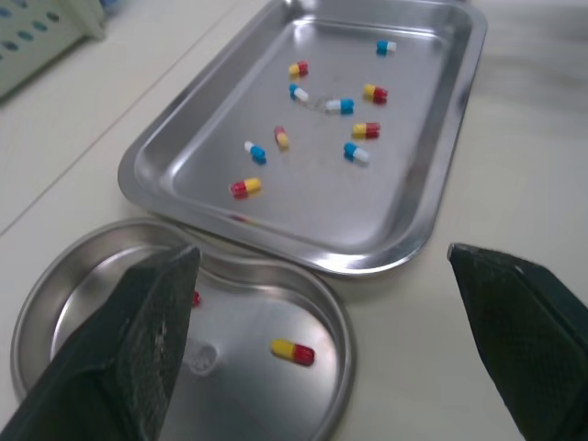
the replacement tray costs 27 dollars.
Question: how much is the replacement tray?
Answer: the replacement tray costs 27 dollars.

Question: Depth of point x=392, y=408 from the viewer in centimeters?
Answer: 15.7 cm

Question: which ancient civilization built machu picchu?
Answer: machu picchu was built by the inca.

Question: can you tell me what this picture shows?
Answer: a gripper's dark fingers are over a light surface with two shiny metal trays, one rectangular and one curved, holding small two-tone capsules.

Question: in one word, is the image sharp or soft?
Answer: soft

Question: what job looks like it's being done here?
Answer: it looks like capsules are being moved or sorted between metal trays.

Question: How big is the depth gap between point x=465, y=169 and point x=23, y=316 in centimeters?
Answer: 6.4 cm

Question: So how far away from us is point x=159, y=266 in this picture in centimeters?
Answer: 7.6 cm

